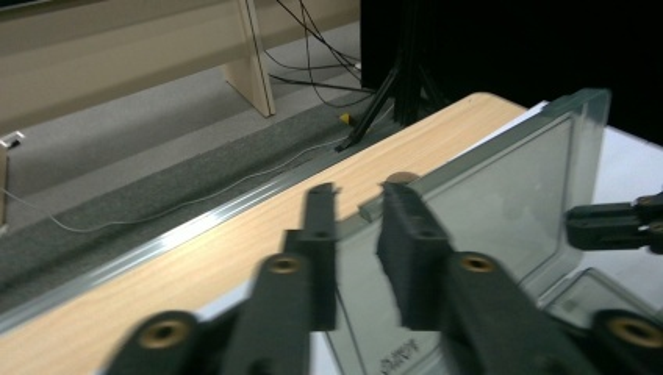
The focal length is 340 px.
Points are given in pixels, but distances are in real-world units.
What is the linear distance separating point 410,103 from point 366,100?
0.390m

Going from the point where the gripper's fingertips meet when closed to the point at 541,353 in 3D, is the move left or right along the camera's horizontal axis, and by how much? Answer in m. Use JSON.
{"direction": "right", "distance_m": 0.020}

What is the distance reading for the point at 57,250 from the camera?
121.3 centimetres

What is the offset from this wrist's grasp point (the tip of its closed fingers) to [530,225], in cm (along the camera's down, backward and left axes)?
(1.7, -10.1, -11.7)

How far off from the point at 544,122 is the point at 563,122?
1.8 centimetres

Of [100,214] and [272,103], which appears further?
[272,103]

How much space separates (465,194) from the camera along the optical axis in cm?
16.8

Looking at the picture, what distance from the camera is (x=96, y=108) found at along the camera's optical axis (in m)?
1.927

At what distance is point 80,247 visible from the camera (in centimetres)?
121.8

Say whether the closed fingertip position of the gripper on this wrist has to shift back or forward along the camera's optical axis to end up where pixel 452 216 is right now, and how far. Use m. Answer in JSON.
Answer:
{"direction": "forward", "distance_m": 0.055}

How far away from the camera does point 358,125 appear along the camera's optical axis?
1.450 meters

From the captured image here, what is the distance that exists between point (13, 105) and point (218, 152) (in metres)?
0.706

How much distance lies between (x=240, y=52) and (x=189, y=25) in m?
0.230

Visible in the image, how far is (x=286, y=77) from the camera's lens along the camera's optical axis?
200.9cm

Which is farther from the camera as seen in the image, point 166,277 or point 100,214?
point 100,214

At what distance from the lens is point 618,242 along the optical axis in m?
0.222

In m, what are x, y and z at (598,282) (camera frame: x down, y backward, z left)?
(0.068, -0.242, -0.192)

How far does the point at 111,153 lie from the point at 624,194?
1.853m

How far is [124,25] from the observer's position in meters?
1.179

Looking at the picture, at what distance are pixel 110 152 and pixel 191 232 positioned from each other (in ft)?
2.507

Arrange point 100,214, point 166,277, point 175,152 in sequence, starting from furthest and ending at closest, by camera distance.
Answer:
point 175,152, point 100,214, point 166,277

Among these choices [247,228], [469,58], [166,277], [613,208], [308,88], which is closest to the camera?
[613,208]

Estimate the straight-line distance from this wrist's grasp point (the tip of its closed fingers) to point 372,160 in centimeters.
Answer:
33.4

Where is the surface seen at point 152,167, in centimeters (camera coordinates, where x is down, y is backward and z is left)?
(-9.0, -151.2, 80.2)

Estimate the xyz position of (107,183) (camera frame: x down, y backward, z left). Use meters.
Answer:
(-0.019, -1.455, 0.970)

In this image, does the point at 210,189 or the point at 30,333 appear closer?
the point at 30,333

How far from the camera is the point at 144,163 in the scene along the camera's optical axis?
1539 mm
